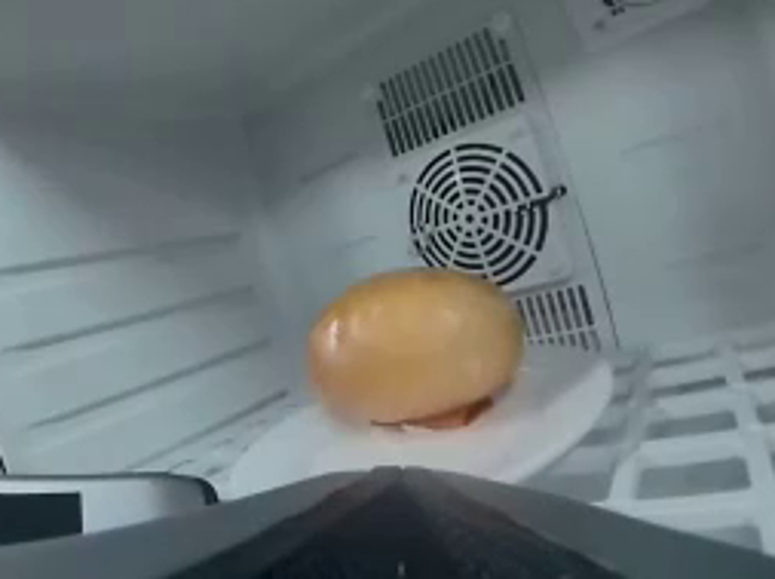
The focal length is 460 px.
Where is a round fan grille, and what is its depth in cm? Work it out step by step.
Pixel: (476, 212)
Edge pixels: (412, 191), (547, 228)
Span in the image = sqrt((547 - 412)**2 + (228 - 191)**2) = 140 px
True span ~ 8.2 cm
Depth = focal length * true span / span in the image = 460 * 8.2 / 140 = 26.9 cm
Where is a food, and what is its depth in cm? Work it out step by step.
Pixel: (415, 347)
Edge pixels: (310, 349), (522, 349)
Span in the image = 522 - 310 = 212 px
True span ~ 8.2 cm
Depth = focal length * true span / span in the image = 460 * 8.2 / 212 = 17.8 cm
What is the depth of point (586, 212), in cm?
22.8
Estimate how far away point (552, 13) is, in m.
0.225
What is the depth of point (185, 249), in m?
0.293
